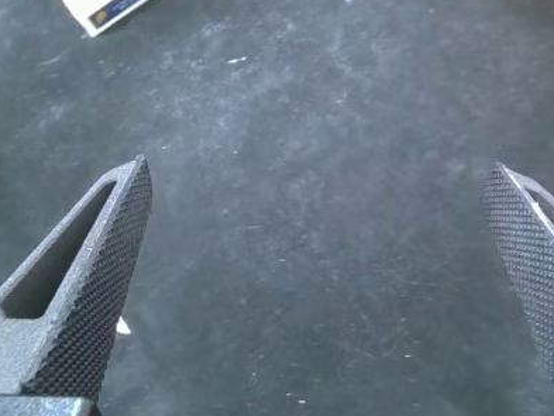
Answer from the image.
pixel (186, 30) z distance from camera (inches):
10.8
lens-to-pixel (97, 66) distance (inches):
11.0
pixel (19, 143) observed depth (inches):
10.7
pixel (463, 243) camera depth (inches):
7.7
